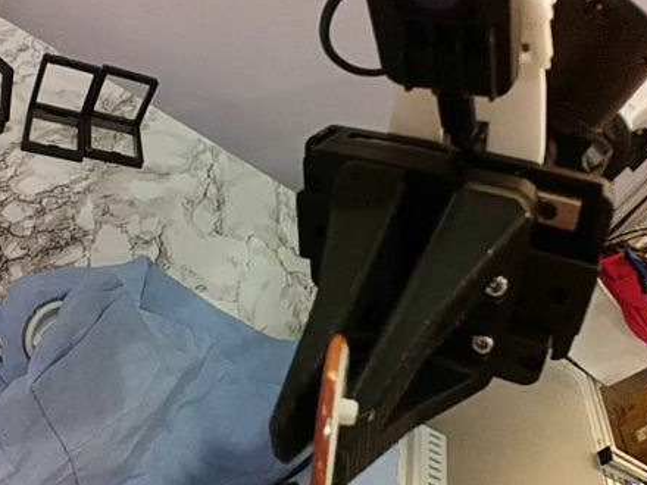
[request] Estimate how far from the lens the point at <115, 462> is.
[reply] 0.257 m.
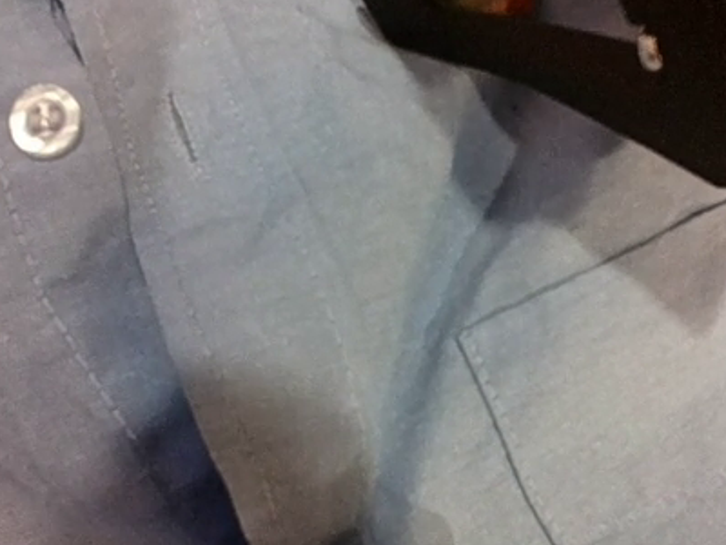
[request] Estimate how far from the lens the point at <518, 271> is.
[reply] 0.113 m.
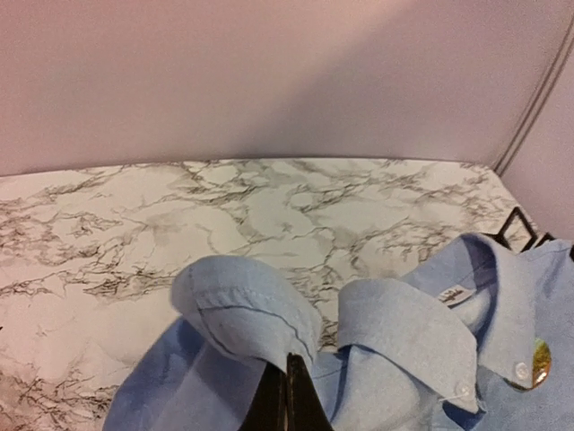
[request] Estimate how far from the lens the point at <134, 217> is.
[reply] 0.351 m.
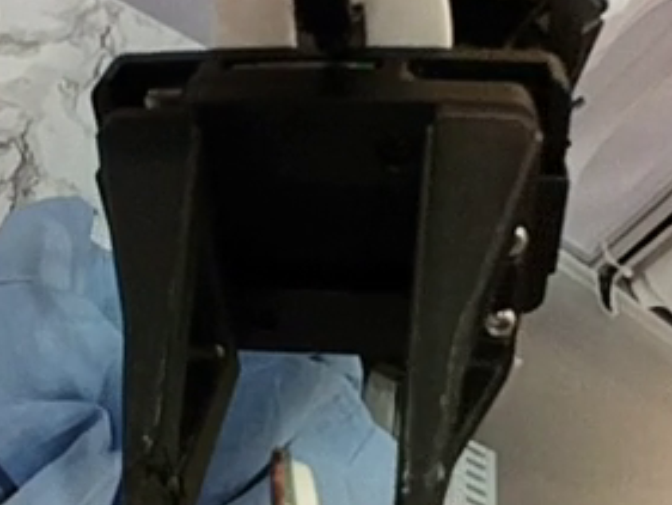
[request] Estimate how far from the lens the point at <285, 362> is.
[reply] 0.404 m.
